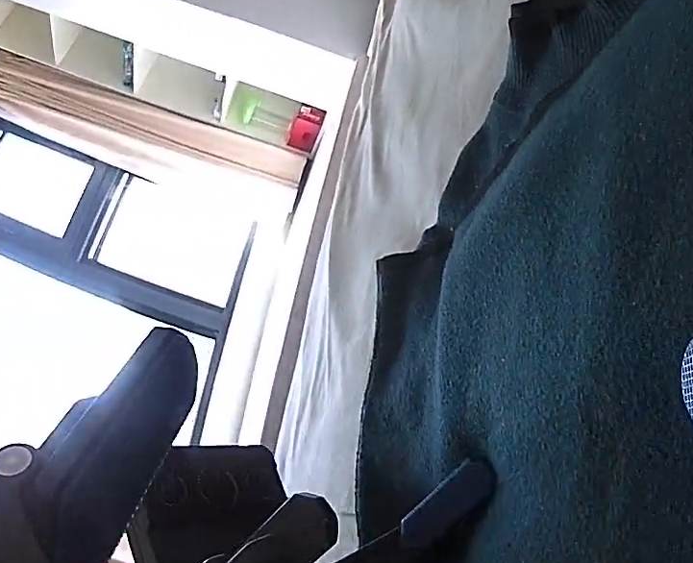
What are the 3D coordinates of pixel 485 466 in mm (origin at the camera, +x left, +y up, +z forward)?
(-50, -72, 216)

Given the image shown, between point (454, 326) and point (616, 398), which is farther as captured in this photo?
point (454, 326)

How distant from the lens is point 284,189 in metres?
2.712

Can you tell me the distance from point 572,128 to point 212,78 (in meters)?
2.673

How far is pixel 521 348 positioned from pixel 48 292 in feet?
8.877

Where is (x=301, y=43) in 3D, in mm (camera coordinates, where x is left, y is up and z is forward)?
(186, 876, 2093)

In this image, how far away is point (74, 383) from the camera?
241.7cm

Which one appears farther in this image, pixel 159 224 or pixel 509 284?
pixel 159 224

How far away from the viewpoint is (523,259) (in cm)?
22.4

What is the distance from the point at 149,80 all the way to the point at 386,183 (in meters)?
2.426

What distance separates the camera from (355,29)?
7.092ft

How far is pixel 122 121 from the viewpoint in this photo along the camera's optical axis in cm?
257.1

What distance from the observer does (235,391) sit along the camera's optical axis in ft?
8.176

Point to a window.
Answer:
(52, 277)

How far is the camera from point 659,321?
14.3cm

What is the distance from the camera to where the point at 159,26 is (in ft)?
7.006

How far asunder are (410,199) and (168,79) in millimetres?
2507

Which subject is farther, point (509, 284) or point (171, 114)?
point (171, 114)
